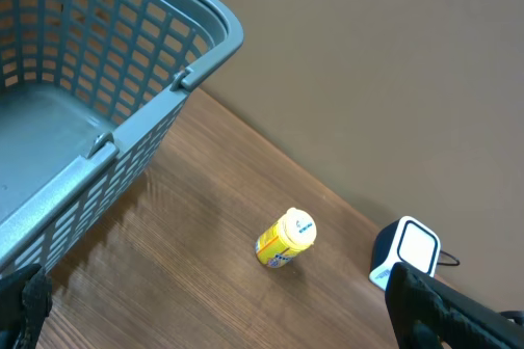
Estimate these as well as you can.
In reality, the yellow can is 5 cm wide.
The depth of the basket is 51 cm.
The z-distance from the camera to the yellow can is 47 cm.
